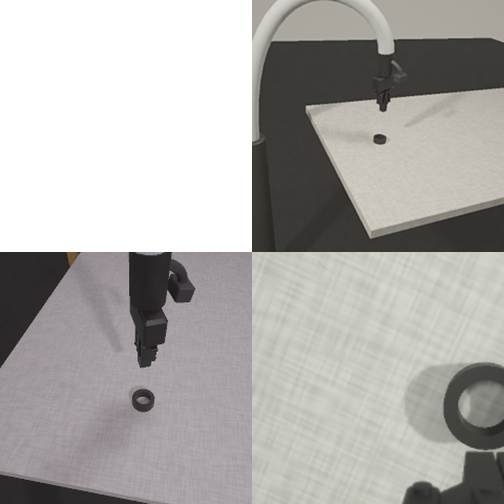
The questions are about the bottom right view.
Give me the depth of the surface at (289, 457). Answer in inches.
10.7 in
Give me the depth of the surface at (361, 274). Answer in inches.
9.7 in
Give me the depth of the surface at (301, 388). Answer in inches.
10.4 in
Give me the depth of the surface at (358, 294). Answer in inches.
9.8 in
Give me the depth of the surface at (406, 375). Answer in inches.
9.8 in
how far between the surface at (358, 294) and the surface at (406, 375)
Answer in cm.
5.6 cm
